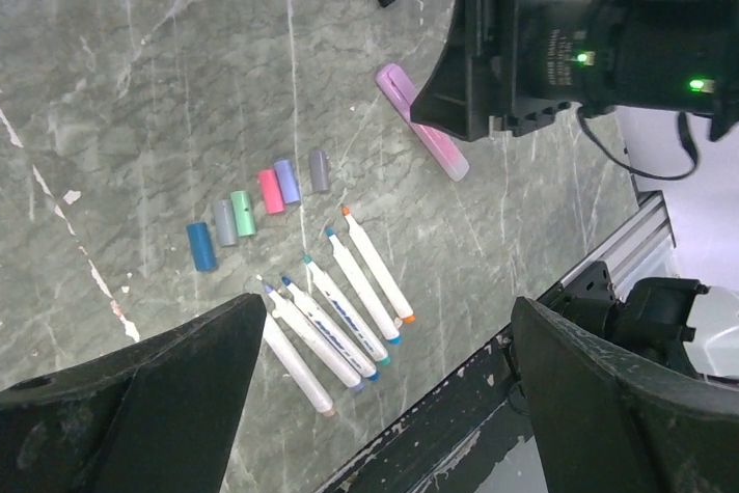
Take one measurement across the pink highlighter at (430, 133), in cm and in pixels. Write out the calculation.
Physical span ≈ 11.8 cm
Endpoints: (383, 67), (462, 177)
Span in pixels = √((462 − 383)² + (177 − 67)²) = 135 px
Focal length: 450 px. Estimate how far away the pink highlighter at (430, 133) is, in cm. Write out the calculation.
Depth = focal length × physical span ÷ span in pixels = 450 × 11.8 ÷ 135 = 39.3 cm
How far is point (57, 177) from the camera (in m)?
0.250
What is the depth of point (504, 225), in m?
0.464
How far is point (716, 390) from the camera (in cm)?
7.6
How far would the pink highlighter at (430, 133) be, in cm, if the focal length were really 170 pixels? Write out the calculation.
Depth = focal length × physical span ÷ span in pixels = 170 × 11.8 ÷ 135 = 14.9 cm
